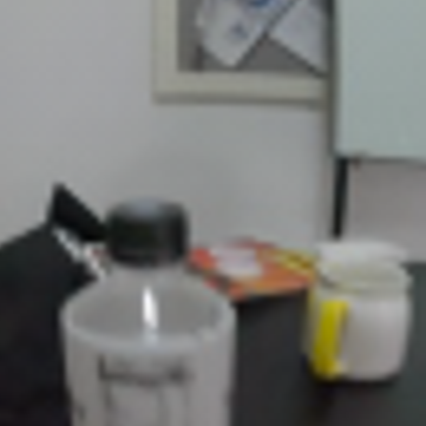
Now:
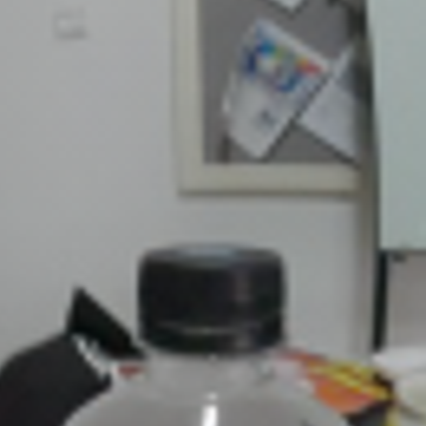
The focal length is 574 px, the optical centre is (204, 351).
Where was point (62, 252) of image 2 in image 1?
[42, 155]
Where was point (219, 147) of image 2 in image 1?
[193, 56]
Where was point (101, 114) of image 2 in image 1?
[81, 25]
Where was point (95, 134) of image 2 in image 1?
[75, 44]
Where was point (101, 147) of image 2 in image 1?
[81, 56]
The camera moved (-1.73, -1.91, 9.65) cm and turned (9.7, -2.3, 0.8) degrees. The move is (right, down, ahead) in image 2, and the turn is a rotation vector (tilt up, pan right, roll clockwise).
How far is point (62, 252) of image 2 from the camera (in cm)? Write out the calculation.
Same point in image 1: (42, 155)
Lens distortion: too large to triangulate
Estimated depth ≈ 139.7 cm
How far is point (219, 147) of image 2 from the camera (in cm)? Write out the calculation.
Same point in image 1: (193, 56)
Lens distortion: too large to triangulate
Estimated depth ≈ 129.1 cm
